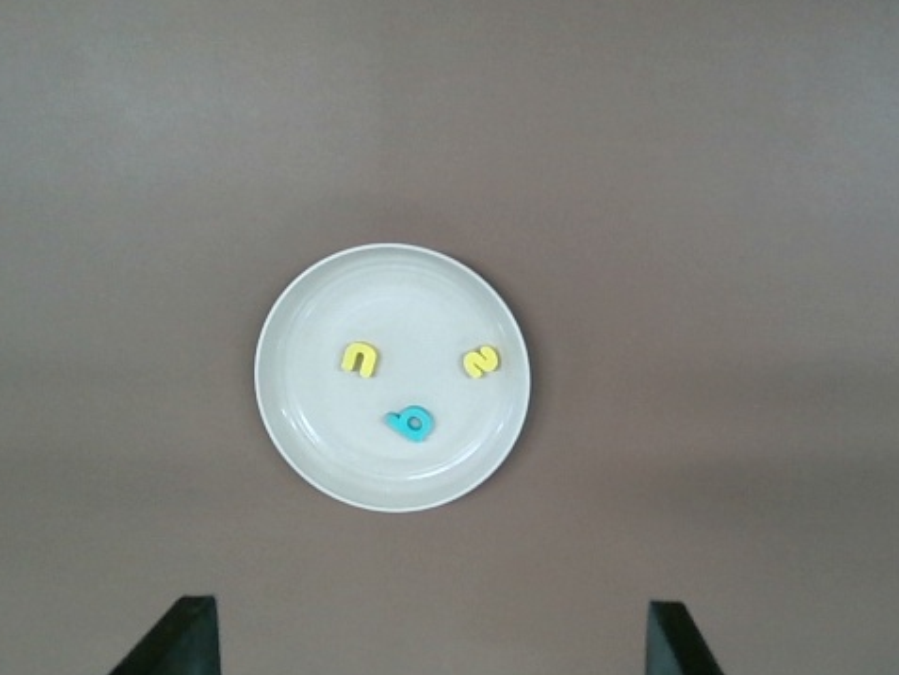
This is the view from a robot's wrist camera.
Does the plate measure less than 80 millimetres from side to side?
no

